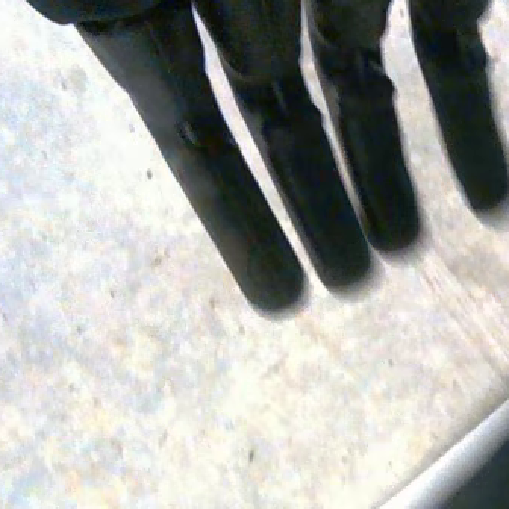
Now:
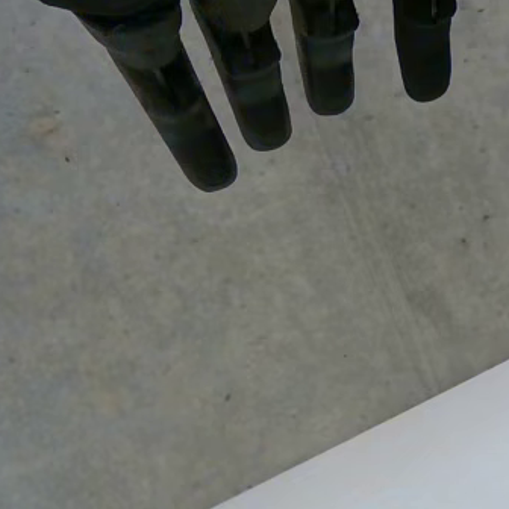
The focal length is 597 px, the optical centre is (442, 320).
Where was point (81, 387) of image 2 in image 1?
[54, 489]
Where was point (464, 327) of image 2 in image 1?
out of view
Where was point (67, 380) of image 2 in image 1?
[34, 485]
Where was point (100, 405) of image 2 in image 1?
[86, 506]
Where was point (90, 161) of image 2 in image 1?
out of view
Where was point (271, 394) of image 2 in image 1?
[308, 436]
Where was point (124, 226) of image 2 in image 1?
[61, 263]
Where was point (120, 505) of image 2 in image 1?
out of view
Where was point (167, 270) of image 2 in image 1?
[130, 307]
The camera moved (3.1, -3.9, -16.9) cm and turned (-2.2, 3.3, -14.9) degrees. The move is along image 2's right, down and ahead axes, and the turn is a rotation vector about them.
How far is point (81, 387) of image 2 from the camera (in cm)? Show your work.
In image 1: (54, 489)
Lens distortion: small
Without the rotation = (54, 489) rotated by (2.2, -3.3, 14.9) degrees = (-23, 358)
Shift in x = -23 - 81 = -104 px
Pixels from centre = -23 - 442 = -465 px
Depth = (focal length * move right - pixels from centre * move ahead) / shift = (597 * 3.1 - (-465) * (-16.9)) / (-104) = (1850.7 - 7858.5) / (-104) = -6007.8 / (-104) = 57.8 cm
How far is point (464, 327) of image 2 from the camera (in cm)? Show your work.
In image 1: out of view, so can't triangulate
Depth ≈ 70.2 cm
